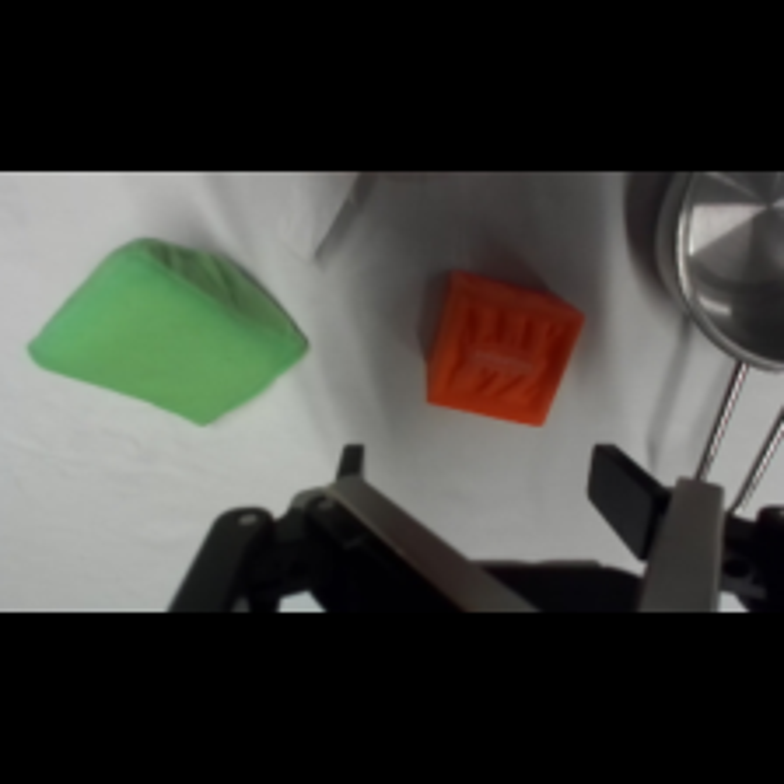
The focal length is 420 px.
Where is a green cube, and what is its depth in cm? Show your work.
Position in the image: (190, 337)
Opposite edges: (149, 402), (202, 253)
Span in pixels = √((202 - 149)² + (402 - 253)²) = 158 px
Actual span ≈ 8.2 cm
Distance from the camera = focal length × actual span / span in pixels = 420 × 8.2 / 158 = 21.8 cm
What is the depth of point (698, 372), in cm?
23.5
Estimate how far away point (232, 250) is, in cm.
22.5
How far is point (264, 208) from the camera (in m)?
0.22
